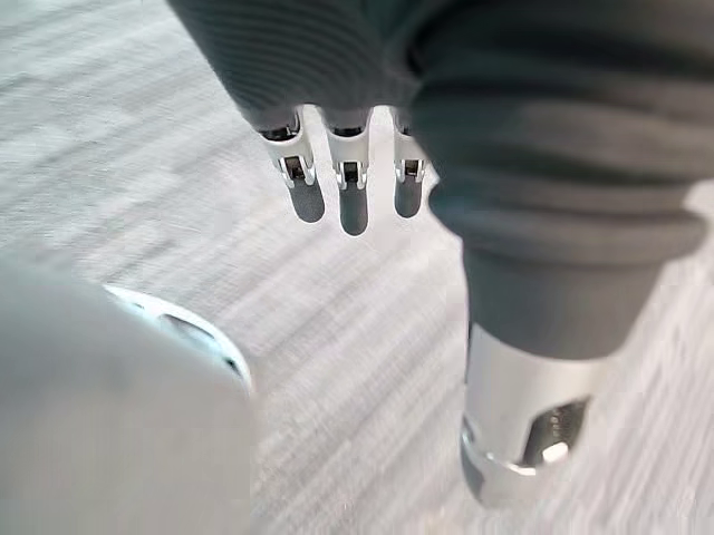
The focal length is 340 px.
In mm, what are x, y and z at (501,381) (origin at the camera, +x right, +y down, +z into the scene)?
(40, 31, 101)

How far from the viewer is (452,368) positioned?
2.204ft

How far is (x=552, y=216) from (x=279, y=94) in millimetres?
62

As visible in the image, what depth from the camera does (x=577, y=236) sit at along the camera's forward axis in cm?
6.8

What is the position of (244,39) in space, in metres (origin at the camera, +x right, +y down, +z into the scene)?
(-0.021, -0.040, 0.057)

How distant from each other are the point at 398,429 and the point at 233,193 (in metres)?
0.483

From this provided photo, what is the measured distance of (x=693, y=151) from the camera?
6.2 cm

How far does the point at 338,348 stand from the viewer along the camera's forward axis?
1.846 feet

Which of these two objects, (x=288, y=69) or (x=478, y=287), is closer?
(x=288, y=69)

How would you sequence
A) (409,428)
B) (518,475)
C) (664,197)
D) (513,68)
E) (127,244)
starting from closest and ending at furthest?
(513,68) < (664,197) < (518,475) < (127,244) < (409,428)

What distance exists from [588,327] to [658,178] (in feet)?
0.116

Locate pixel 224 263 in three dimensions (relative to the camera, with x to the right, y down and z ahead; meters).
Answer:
(-0.211, -0.020, 0.498)

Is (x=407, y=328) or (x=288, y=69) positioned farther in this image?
(x=407, y=328)

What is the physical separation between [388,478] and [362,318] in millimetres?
278

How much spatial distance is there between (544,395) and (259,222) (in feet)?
1.633

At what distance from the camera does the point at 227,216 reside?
0.508 m

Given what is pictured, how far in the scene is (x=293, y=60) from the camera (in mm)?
61

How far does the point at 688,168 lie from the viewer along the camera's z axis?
0.064m

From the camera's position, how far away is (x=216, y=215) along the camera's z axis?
50.1 centimetres

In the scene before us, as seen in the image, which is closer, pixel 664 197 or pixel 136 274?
pixel 664 197

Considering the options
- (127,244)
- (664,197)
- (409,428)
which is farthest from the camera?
(409,428)

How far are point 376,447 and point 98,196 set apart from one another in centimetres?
55.4

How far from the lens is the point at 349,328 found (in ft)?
1.893
